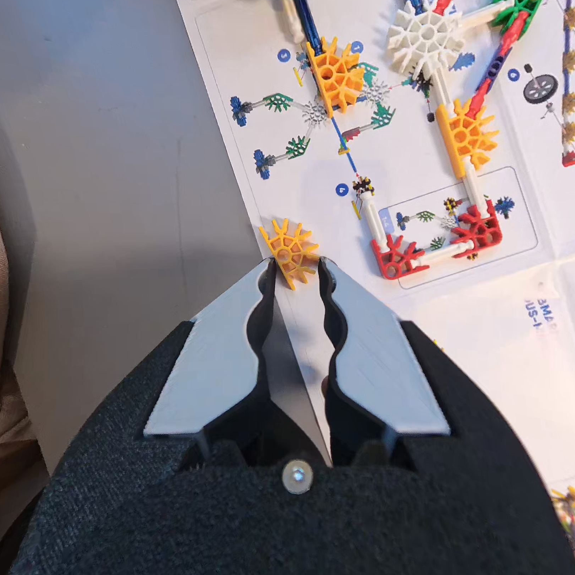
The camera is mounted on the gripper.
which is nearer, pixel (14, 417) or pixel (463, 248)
pixel (463, 248)
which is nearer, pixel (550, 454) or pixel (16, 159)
pixel (550, 454)
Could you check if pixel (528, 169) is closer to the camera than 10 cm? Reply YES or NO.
NO
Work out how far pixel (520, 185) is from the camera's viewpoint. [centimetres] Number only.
14.5
